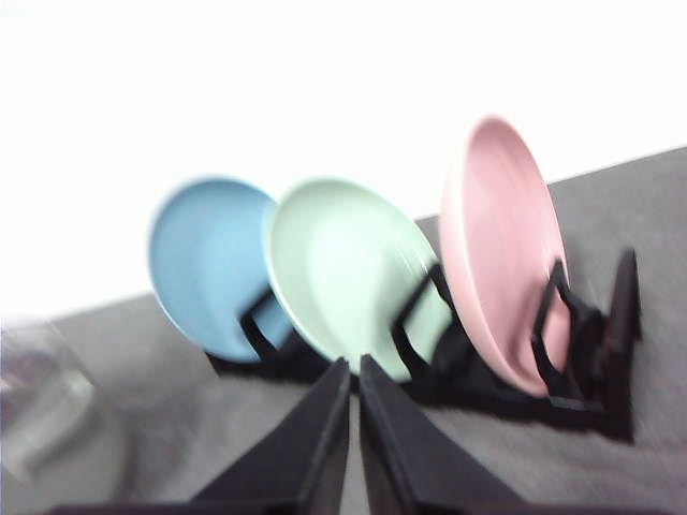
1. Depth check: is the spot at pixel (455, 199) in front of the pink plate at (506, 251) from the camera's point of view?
Yes.
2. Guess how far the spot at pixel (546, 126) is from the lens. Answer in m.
0.699m.
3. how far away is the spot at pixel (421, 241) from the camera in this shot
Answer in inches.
19.4in.
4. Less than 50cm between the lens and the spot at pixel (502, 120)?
Yes.
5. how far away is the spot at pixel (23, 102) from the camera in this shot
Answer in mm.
727mm.
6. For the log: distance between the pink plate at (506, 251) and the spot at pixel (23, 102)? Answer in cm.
74.3cm.
